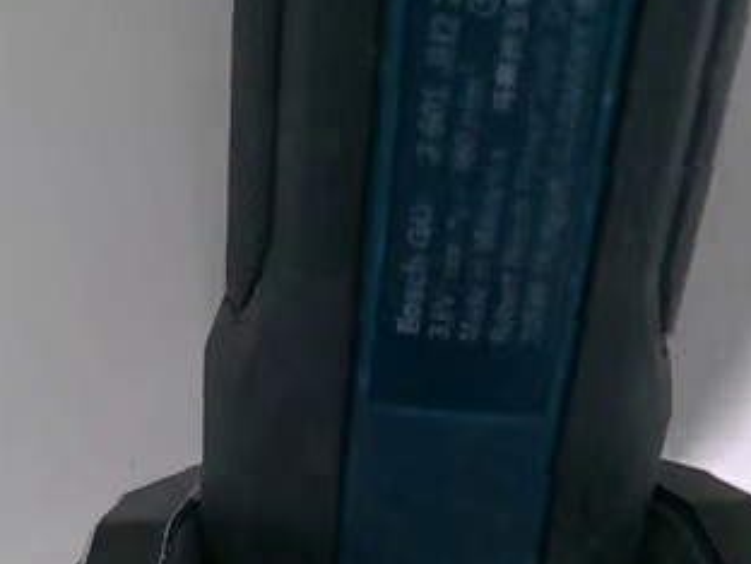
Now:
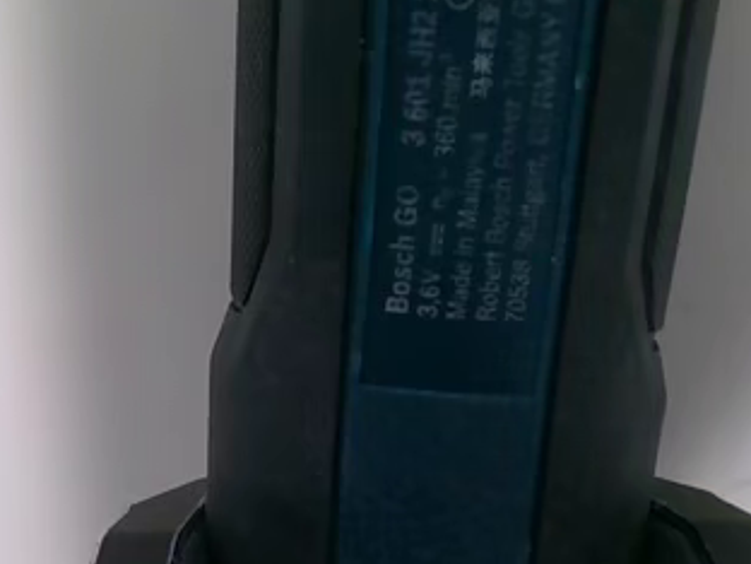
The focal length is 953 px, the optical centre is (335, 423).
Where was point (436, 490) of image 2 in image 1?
moved
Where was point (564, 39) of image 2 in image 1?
on the gripper
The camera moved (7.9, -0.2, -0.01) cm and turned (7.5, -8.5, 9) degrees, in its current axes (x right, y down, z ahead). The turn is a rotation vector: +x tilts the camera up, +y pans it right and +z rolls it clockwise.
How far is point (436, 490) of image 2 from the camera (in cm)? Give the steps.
In image 1: it moved, so can't triangulate
Depth by eye ≈ 6.9 cm
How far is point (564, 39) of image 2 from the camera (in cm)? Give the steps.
In image 1: it moves with the camera, so can't triangulate
Depth by eye ≈ 6.0 cm
